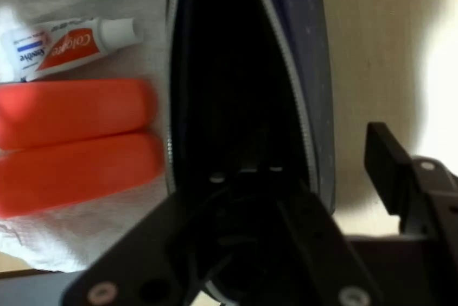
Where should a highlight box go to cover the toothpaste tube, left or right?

left

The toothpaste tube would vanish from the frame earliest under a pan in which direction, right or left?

right

